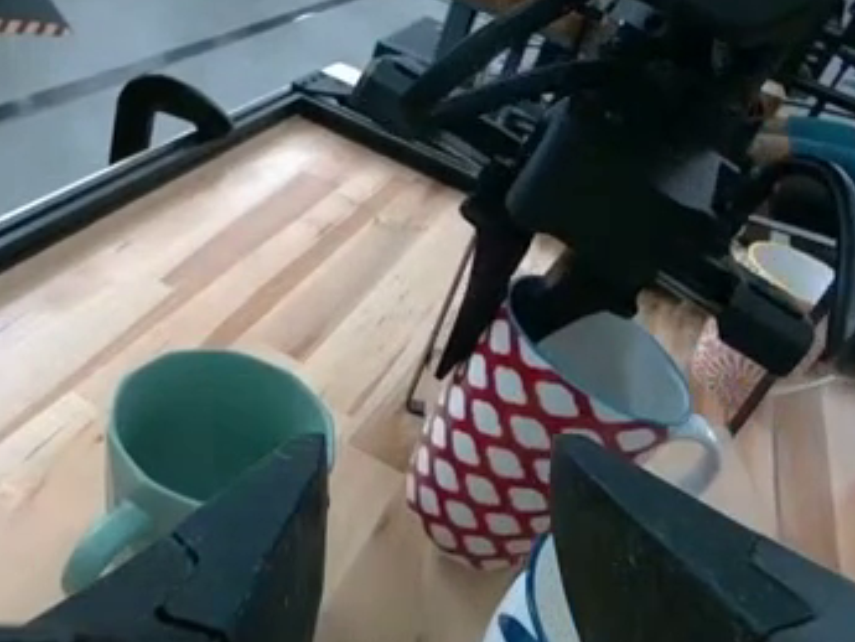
<question>If the photo is revealed on screen with a downward wipe, which of the teal-green mug seen at (214,407) or the handle seen at (120,526) shows up first?</question>
<answer>The teal-green mug</answer>
<question>If you were aiming the camera, would you swing it left or right to put the red-patterned mug seen at (596,360) dead centre?</question>
<answer>Right</answer>
<question>Is the red-patterned mug seen at (596,360) in the direction the gripper goes when it moves right in the camera image?</question>
<answer>Yes</answer>
<question>If the handle seen at (120,526) is the target, which direction of camera turn would worsen the aim, right or left?</question>
<answer>Right</answer>
<question>Moving the teal-green mug seen at (214,407) which way, right or left, would make it less off-centre in the picture?</question>
<answer>Right</answer>
